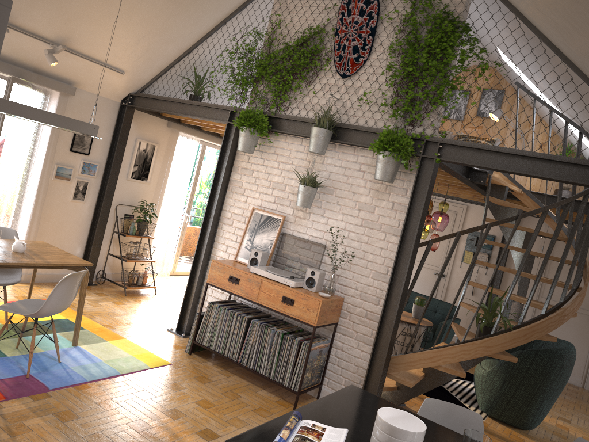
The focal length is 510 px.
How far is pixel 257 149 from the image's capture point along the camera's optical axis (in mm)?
5410

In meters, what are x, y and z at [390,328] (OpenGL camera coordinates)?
(0.82, -1.12, -4.39)

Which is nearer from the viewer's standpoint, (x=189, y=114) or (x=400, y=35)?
(x=400, y=35)

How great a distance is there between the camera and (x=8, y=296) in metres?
5.36

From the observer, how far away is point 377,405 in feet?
7.71

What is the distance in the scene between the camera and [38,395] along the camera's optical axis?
3.50 meters

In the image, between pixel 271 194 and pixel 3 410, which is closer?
pixel 3 410

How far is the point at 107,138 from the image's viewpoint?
6.51 meters

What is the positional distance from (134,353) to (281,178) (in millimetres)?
2161

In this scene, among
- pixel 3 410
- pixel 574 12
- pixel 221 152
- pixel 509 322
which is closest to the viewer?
pixel 574 12

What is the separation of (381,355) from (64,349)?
8.91 feet

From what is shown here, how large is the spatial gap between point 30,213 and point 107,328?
5.73ft

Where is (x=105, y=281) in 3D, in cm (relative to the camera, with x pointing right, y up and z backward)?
(-257, -111, -694)

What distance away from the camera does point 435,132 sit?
446 centimetres

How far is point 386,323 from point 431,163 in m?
1.44

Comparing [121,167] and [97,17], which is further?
[121,167]

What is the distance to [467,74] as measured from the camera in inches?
357

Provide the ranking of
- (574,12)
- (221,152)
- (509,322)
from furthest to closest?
(221,152) > (509,322) > (574,12)

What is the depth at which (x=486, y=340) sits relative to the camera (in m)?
4.25

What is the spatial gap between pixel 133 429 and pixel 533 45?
15.0 ft

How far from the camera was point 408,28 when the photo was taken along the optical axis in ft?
15.1

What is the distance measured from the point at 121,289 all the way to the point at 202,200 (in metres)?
2.31

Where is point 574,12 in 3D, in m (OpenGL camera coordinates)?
(1.65, 1.09, -3.00)
